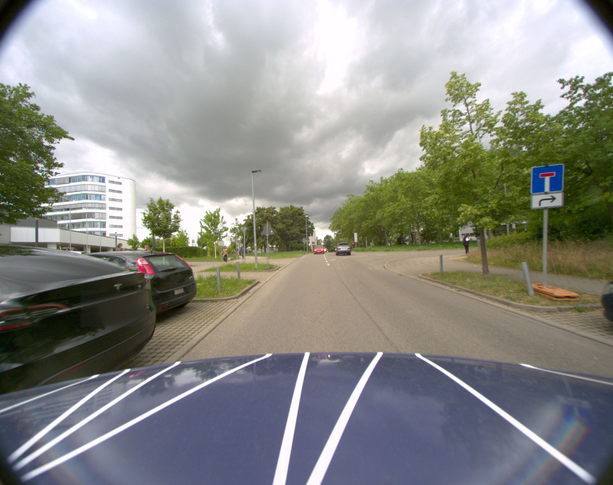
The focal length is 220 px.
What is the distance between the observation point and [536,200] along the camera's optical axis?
16.0 feet

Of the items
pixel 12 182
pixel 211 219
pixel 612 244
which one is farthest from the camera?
pixel 211 219

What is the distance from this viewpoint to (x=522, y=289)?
626cm

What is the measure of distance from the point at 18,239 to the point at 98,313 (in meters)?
52.9

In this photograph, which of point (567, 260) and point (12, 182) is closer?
point (567, 260)

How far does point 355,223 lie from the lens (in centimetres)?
5314

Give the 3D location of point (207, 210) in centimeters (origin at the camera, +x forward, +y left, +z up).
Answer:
(2634, 1222, 420)

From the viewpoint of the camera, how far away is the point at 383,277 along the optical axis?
1082 cm

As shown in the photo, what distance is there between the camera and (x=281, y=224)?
4326cm

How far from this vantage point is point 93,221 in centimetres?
7532

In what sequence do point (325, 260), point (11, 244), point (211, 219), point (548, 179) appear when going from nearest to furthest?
1. point (548, 179)
2. point (325, 260)
3. point (211, 219)
4. point (11, 244)

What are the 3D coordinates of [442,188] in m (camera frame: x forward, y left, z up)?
(6.57, -4.11, 1.71)

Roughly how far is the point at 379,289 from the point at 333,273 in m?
4.85

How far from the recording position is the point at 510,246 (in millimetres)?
10853

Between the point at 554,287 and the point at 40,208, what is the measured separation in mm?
26893

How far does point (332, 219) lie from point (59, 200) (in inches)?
2201

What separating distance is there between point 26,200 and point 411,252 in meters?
37.3

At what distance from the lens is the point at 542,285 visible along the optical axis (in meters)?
6.66

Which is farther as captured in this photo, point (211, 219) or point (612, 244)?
point (211, 219)

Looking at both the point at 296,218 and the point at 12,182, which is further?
the point at 296,218

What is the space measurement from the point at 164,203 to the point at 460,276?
19396 millimetres

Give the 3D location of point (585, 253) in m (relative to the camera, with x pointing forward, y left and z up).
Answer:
(7.64, -9.86, -0.30)

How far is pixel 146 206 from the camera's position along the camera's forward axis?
15559mm
